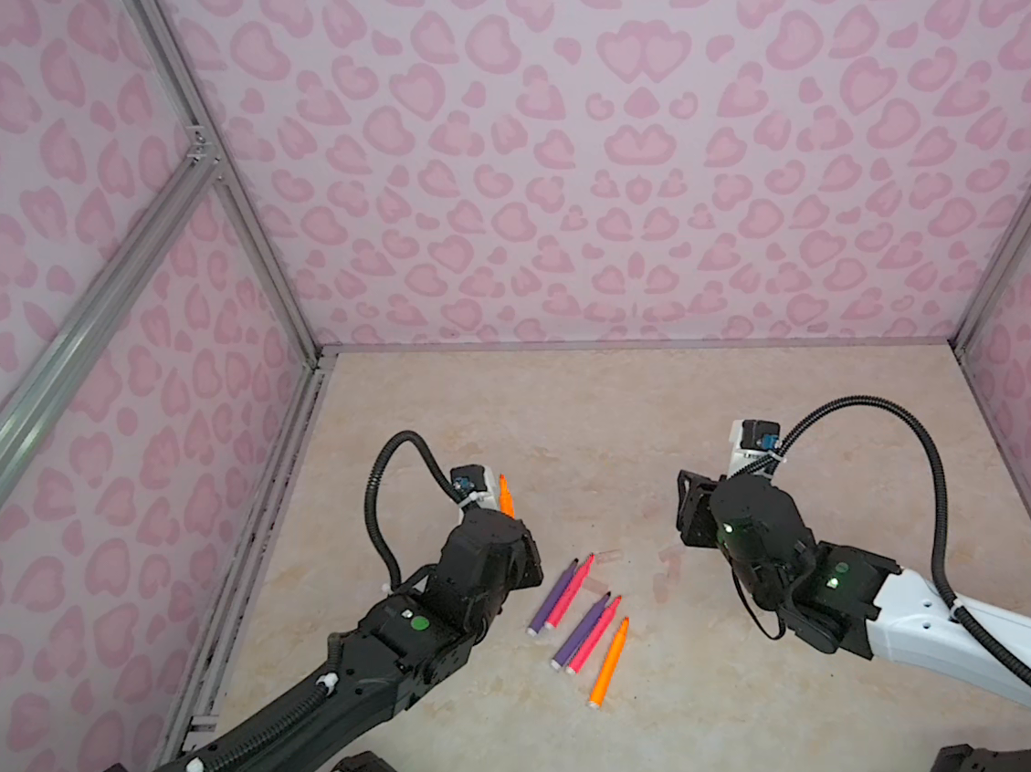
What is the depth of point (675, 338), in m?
1.260
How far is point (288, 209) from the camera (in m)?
1.052
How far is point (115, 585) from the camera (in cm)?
79.8
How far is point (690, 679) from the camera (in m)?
0.862
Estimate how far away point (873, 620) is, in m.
0.538
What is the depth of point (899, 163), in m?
1.004
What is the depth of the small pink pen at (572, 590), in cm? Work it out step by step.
True span ≈ 11.6 cm
Endpoints: (548, 626), (595, 555)
Apparent span = √((595 − 548)² + (626 − 555)²) = 85 px
Focal length ≈ 680 px
Depth = focal length × true span ÷ apparent span = 680 × 11.6 ÷ 85 = 92.8 cm
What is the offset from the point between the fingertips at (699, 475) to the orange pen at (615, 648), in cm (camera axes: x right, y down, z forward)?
-9.8, 23.0, 7.7
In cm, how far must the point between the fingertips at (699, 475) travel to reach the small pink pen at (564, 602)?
27.2
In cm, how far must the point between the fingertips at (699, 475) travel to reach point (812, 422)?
17.7
